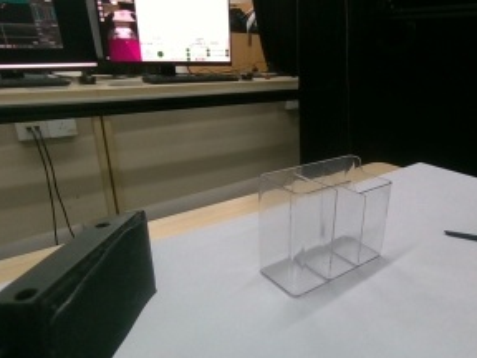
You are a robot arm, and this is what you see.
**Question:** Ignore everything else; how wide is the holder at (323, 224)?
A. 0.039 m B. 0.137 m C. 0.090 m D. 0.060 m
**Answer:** B. 0.137 m

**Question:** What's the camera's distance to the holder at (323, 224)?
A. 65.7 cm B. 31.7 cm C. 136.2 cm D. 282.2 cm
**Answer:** B. 31.7 cm

